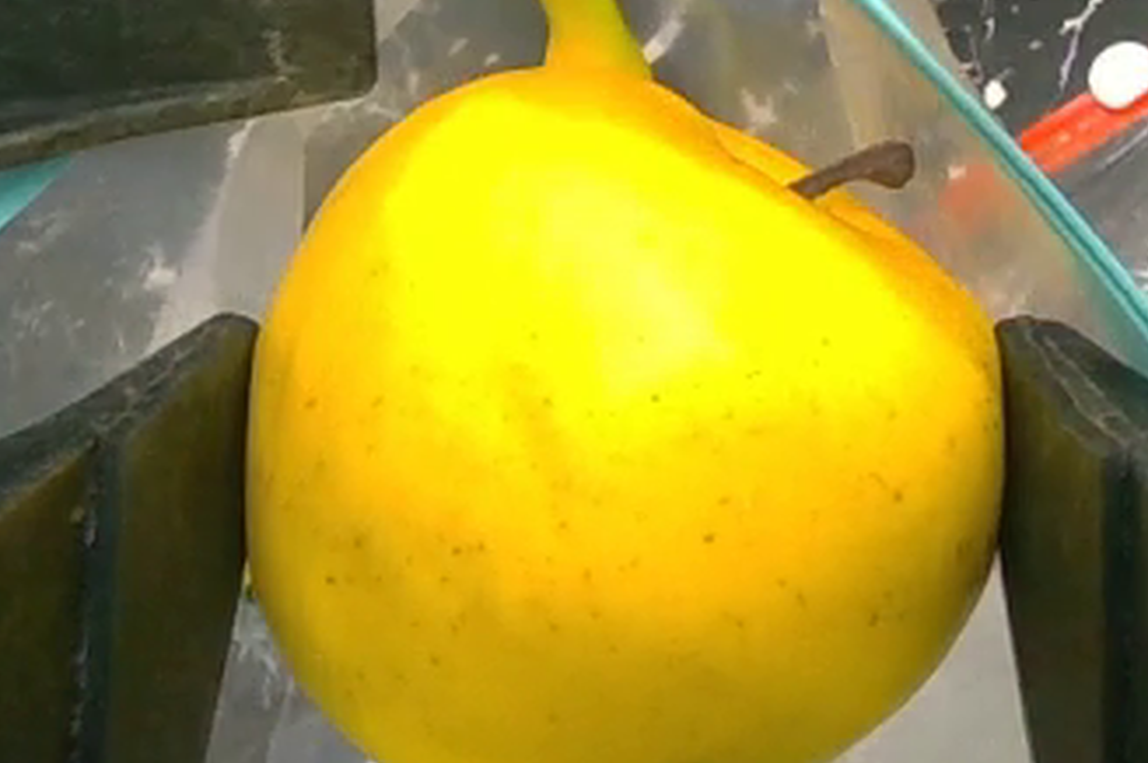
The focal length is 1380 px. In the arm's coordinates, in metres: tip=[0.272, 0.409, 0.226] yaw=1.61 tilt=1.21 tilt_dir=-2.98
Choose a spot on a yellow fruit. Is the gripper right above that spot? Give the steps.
Yellow fruit: pixel (624, 432)
Spot straight below the gripper: (641, 346)
Offset right in the picture ≈ 0.010 m
Offset up in the picture ≈ -0.013 m
Picture right, in the arm's axes = (cos(yaw), sin(yaw)) = (cos(1.61), sin(1.61)) = (-0.039, 0.999)
Picture up, in the arm's axes = (-sin(yaw), cos(yaw)) = (-0.999, -0.039)
Move = offset right × picture right + offset up × picture up = 0.010 × (-0.039, 0.999) + (-0.013) × (-0.999, -0.039) = (0.013, 0.010) m
Goal = tip + move = (0.272, 0.409) + (0.013, 0.010) = (0.285, 0.419) m
Distance to move = √(0.013² + 0.010²) = 0.016 m
Lined up (within 0.02 m)? 0.016 < 0.02, so yes
